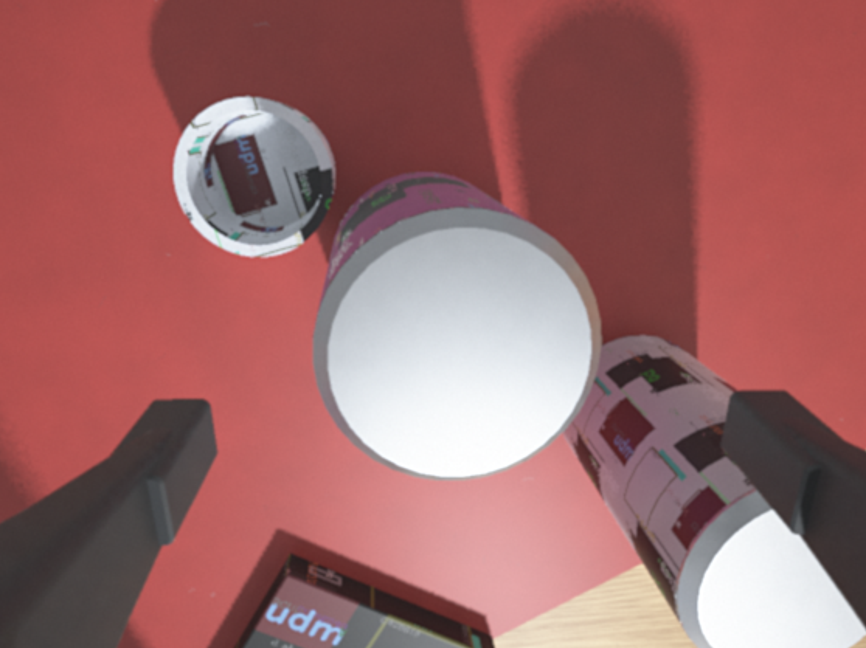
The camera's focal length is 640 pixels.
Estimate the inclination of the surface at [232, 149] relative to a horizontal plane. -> ~0 deg
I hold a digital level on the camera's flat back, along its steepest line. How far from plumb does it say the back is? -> ~71 deg
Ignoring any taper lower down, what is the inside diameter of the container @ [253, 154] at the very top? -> ~4.4 cm
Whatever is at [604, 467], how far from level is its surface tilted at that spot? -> ~90 deg
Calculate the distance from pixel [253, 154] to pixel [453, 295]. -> ~12.5 cm
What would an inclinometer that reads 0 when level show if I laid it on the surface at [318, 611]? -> ~0 deg
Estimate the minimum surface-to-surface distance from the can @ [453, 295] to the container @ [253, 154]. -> ~0.7 cm
